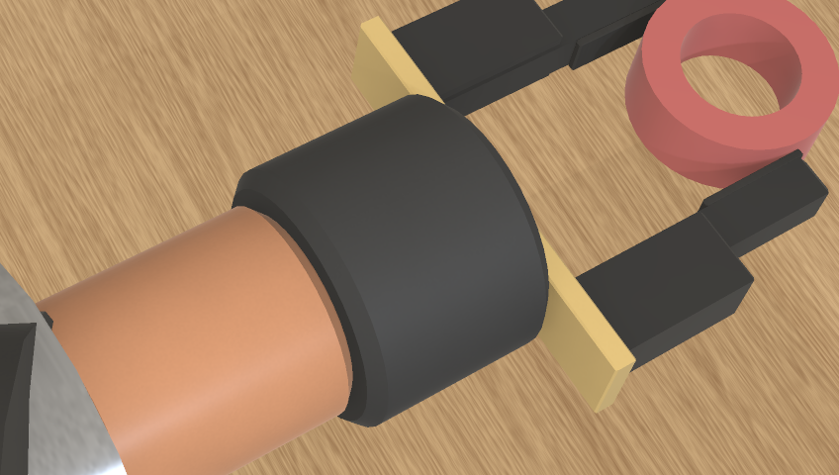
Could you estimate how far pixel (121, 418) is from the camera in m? about 0.402 m
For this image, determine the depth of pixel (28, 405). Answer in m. about 0.381 m
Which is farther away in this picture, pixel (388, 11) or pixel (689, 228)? pixel (388, 11)
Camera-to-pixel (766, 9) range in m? about 0.499 m
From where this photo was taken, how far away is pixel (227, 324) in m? about 0.413 m
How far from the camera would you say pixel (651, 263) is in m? about 0.457 m
